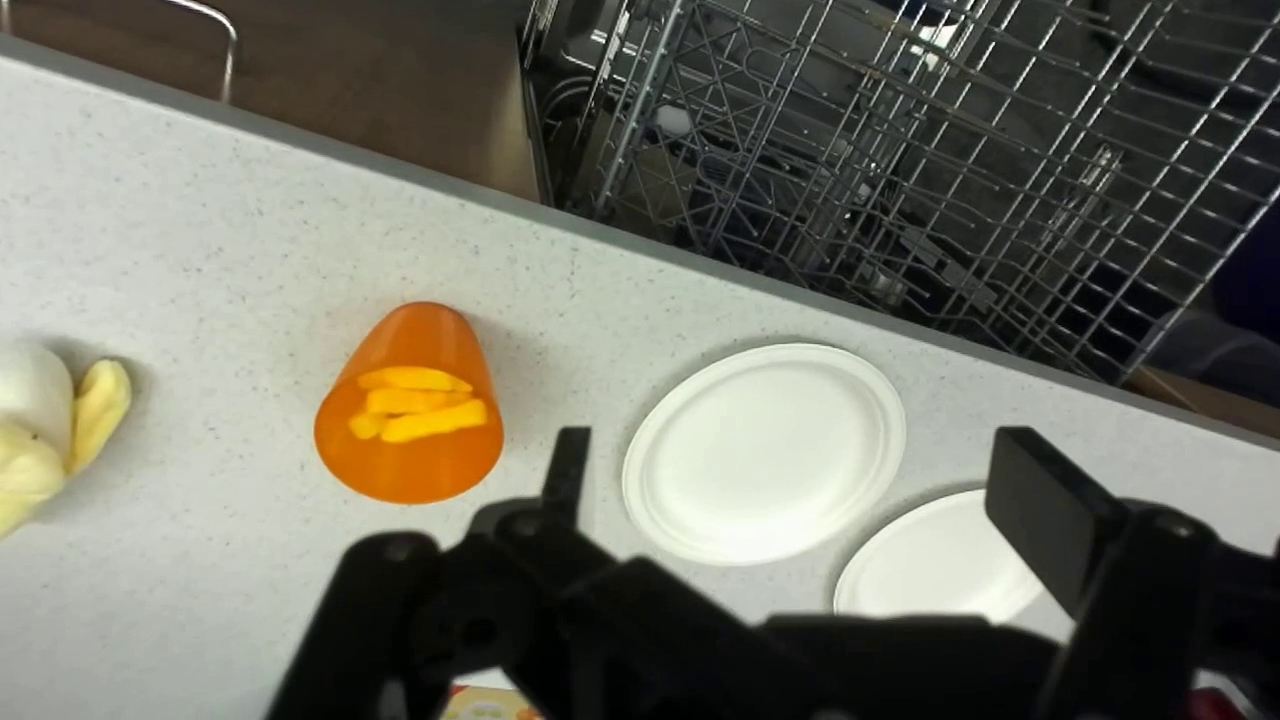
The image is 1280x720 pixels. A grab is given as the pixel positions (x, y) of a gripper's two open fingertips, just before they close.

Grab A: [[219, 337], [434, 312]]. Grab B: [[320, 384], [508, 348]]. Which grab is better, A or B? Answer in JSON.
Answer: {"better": "B", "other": "finger_hits_object"}

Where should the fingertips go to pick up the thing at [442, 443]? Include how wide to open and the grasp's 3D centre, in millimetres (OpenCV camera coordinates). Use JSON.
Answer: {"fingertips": [[327, 354], [513, 383]], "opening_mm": 90, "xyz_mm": [-109, 4, 365]}

